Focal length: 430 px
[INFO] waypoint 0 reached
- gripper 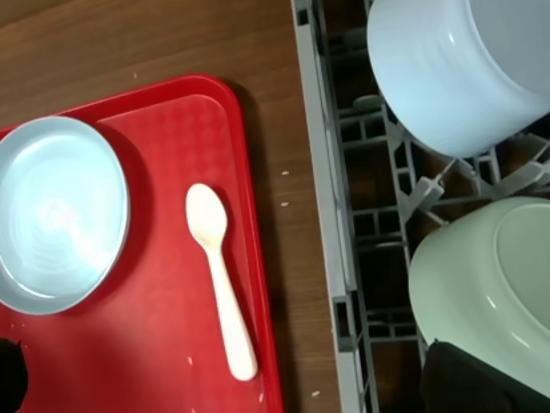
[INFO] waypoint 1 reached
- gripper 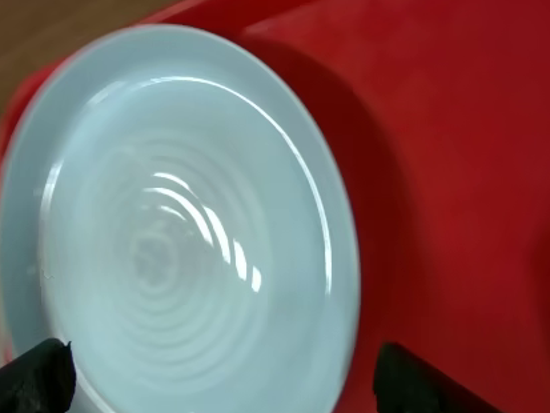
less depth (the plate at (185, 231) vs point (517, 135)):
Point (517, 135)
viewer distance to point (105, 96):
187 mm
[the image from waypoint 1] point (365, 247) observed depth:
146 mm
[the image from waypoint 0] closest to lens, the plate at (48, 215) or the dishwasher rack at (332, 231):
The dishwasher rack
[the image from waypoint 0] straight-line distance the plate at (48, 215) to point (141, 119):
131 mm
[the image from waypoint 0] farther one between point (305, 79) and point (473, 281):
Point (305, 79)
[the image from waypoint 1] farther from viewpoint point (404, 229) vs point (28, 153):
Point (28, 153)
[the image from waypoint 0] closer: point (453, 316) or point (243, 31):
Point (453, 316)
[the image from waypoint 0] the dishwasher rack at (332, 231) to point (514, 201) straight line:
96 mm
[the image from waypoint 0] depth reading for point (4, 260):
398 mm
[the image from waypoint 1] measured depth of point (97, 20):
203 mm
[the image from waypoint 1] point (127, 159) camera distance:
189 mm
